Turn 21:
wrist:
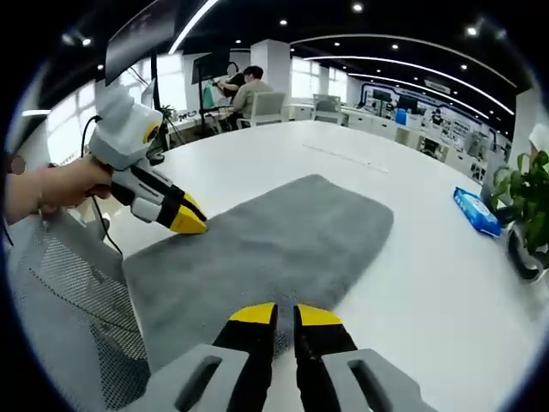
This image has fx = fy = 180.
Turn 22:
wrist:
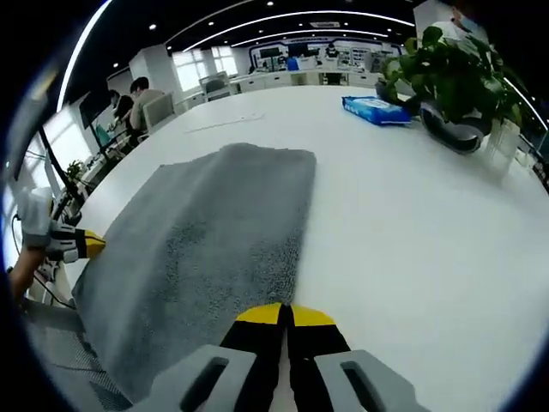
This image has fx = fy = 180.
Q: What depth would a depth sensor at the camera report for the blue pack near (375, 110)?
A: around 304 mm
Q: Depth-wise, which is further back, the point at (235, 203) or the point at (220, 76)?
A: the point at (220, 76)
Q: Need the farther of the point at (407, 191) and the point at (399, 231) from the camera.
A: the point at (407, 191)
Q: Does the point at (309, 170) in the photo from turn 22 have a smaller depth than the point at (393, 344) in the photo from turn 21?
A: no
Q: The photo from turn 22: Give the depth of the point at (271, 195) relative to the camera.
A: around 183 mm
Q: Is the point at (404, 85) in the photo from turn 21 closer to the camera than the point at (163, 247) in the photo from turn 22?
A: no
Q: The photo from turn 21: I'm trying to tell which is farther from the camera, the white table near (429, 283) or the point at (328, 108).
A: the point at (328, 108)
